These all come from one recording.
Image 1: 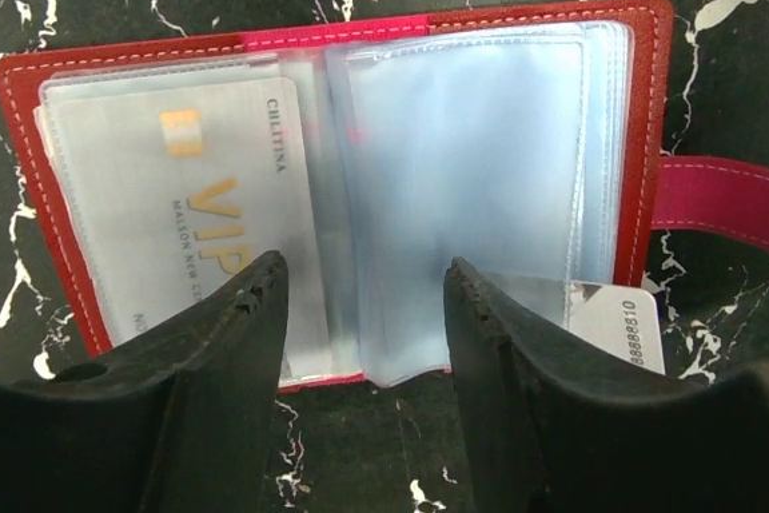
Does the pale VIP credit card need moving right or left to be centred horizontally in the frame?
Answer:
right
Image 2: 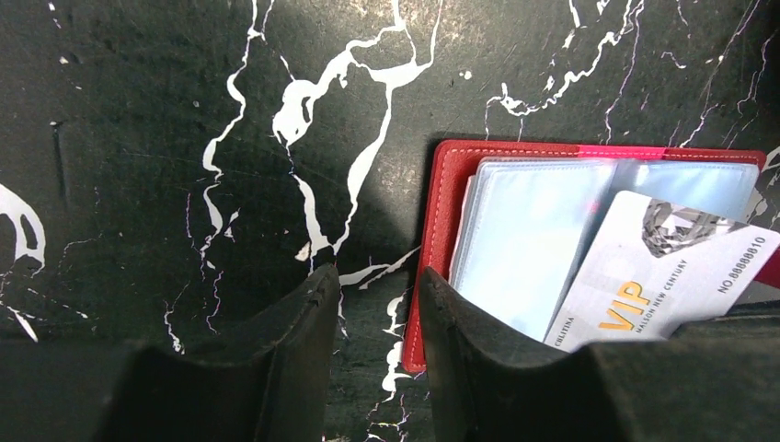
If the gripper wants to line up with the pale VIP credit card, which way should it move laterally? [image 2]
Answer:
right
